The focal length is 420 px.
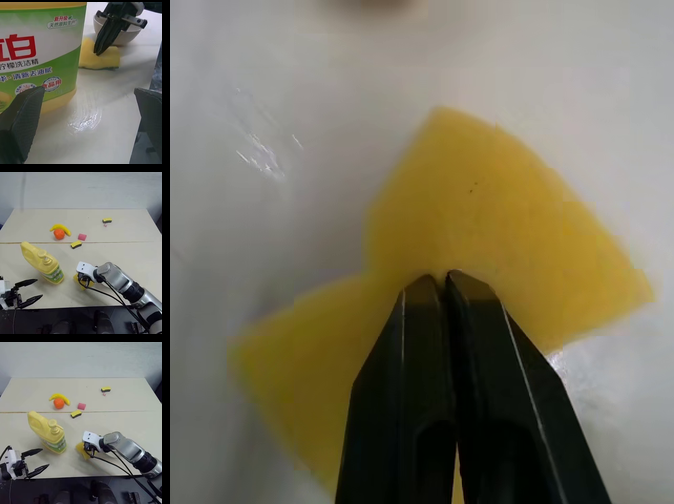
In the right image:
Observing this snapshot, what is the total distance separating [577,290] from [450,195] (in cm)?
3.7

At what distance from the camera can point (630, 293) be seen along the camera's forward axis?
0.100 meters

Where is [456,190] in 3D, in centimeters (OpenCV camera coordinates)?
(0.8, -1.5, 9.8)

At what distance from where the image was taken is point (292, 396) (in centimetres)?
9.4

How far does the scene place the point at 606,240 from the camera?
3.97 inches

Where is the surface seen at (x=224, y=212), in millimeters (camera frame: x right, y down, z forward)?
(-63, -13, 131)

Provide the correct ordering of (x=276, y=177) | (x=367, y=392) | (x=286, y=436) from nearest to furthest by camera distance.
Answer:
1. (x=367, y=392)
2. (x=286, y=436)
3. (x=276, y=177)

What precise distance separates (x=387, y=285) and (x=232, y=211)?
6.5 centimetres

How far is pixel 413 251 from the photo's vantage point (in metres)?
0.098

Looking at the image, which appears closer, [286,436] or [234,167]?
[286,436]

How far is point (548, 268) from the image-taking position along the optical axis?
0.097 metres

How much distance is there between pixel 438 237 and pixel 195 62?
0.109m

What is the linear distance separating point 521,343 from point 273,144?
10.3 centimetres

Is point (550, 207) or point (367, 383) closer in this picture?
point (367, 383)

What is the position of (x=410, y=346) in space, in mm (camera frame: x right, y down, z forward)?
(-2, 15, 67)

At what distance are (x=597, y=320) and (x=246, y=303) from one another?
0.095 metres

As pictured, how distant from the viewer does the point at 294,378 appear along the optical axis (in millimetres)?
95

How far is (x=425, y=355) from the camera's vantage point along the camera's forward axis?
6.6cm

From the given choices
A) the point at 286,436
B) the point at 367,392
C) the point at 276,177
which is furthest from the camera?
the point at 276,177

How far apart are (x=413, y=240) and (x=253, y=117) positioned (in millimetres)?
78

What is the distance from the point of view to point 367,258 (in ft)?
0.327

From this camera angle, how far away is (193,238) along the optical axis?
13.0 cm
